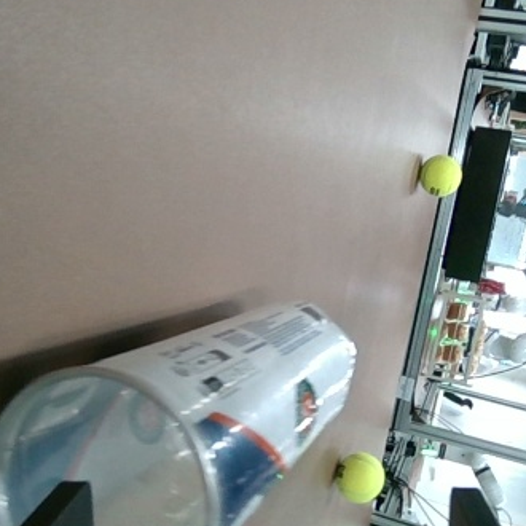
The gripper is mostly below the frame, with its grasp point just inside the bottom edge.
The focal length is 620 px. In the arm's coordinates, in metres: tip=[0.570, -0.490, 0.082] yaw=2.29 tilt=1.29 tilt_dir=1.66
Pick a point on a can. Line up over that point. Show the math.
Can: at (190, 394)
Going straight down, the gripper lands at: (40, 448)
Offset right in the picture ≈ 0.027 m
Offset up in the picture ≈ 0.008 m
Picture right, in the arm's axes = (cos(yaw), sin(yaw)) = (cos(2.29), sin(2.29)) = (-0.659, 0.752)
Picture up, in the arm's axes = (-sin(yaw), cos(yaw)) = (-0.752, -0.659)
Move = offset right × picture right + offset up × picture up = 0.027 × (-0.659, 0.752) + 0.008 × (-0.752, -0.659) = (-0.024, 0.015) m
Goal = tip + move = (0.570, -0.490) + (-0.024, 0.015) = (0.546, -0.475) m
Distance to move = √((-0.024)² + 0.015²) = 0.028 m
Lined up already (within 0.02 m)? 0.028 ≥ 0.02, so no
